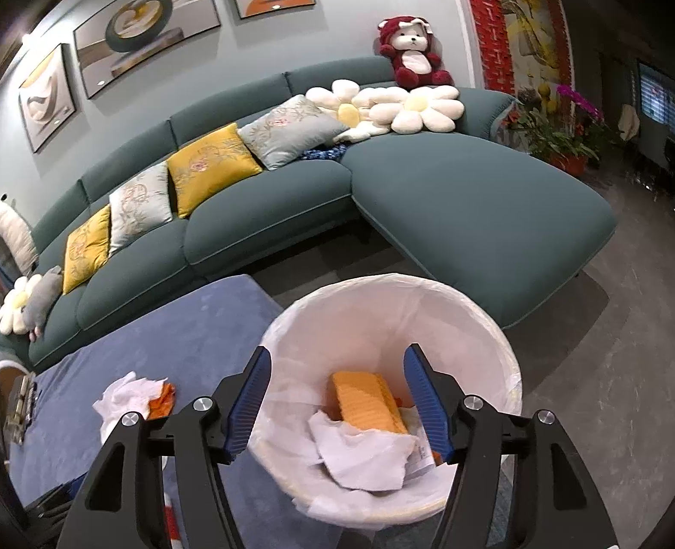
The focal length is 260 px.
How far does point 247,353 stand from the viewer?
37.1 centimetres

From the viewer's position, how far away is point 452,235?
0.56m

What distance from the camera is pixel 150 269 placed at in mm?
862

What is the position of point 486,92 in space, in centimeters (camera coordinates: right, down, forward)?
(79.3, -98.6, 100.8)

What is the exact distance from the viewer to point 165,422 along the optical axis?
0.07 metres

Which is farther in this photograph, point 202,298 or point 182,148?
point 182,148

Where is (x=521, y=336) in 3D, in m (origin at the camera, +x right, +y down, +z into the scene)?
(0.606, 0.198, 0.704)

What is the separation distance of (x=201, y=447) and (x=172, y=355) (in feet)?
1.44

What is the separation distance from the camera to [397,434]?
25.7 cm

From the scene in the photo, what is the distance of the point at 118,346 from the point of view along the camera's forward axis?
445 millimetres

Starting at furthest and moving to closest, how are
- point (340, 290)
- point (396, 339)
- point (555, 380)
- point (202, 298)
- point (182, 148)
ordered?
1. point (182, 148)
2. point (555, 380)
3. point (202, 298)
4. point (396, 339)
5. point (340, 290)

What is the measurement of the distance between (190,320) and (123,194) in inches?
44.70

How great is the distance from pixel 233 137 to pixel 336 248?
0.78m

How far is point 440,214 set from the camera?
61.1 centimetres

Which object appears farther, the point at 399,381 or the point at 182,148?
the point at 182,148

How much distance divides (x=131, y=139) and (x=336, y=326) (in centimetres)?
168.0

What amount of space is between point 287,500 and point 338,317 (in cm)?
22.6

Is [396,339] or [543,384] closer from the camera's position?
[396,339]

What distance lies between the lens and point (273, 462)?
162 millimetres

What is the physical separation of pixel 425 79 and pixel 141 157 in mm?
1801

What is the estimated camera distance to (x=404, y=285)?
29.3 centimetres

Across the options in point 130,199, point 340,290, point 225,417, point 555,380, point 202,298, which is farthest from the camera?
point 130,199

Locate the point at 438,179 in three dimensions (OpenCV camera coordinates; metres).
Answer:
(0.307, -0.293, 0.736)
